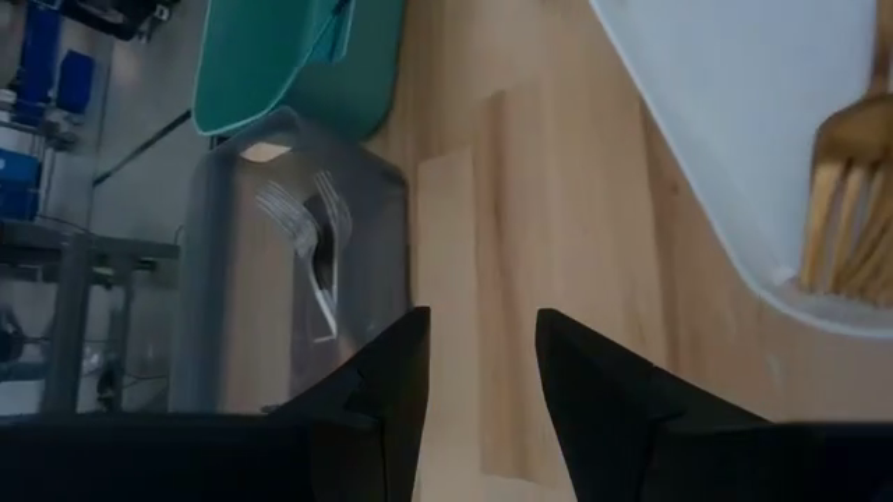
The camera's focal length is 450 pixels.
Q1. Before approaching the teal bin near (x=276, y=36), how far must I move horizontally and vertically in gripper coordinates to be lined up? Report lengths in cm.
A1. left 15.3 and up 9.9

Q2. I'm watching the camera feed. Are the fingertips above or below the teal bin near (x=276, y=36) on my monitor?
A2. below

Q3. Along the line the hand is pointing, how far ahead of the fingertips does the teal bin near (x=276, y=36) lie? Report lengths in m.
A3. 0.311

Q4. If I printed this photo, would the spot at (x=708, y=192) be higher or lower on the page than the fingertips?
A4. higher

